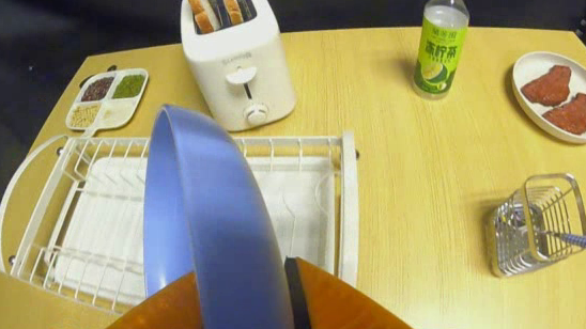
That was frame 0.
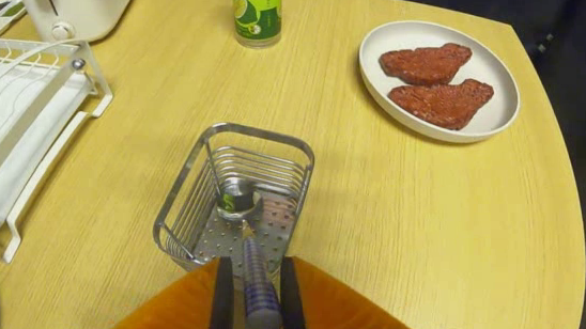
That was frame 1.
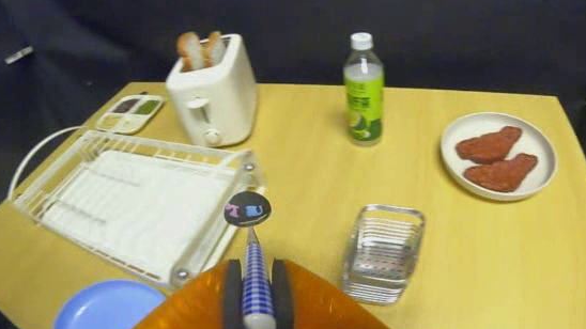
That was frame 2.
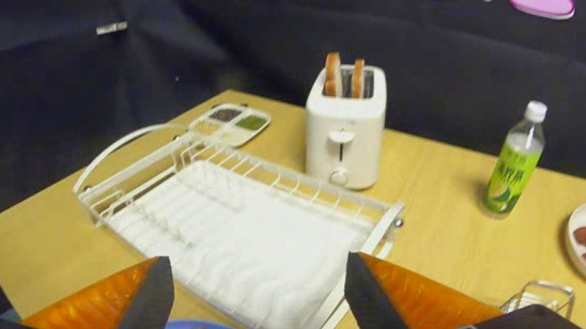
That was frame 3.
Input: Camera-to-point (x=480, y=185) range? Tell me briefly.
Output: I'd say 0.561 m.
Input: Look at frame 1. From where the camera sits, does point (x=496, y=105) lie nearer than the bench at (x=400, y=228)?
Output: no
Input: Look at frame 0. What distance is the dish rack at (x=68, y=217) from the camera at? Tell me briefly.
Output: Looks like 0.433 m.
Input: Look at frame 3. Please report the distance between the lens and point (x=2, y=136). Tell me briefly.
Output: It's roughly 0.695 m from the lens.
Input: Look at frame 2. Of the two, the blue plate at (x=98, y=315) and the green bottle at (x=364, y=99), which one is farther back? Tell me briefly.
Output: I'd go with the green bottle.
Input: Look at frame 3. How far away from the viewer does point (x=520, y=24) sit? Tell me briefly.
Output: 0.517 m from the camera.
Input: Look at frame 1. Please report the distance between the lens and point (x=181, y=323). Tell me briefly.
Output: About 0.095 m from the camera.
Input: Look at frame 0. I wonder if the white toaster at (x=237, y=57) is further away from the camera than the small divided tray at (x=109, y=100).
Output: no
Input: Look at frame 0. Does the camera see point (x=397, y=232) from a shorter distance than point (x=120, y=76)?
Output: yes
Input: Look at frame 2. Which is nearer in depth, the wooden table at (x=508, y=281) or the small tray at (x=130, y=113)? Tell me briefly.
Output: That would be the wooden table.
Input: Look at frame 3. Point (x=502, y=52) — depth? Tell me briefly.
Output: 0.571 m from the camera.
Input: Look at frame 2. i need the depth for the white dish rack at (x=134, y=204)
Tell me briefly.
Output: It's 0.551 m away.
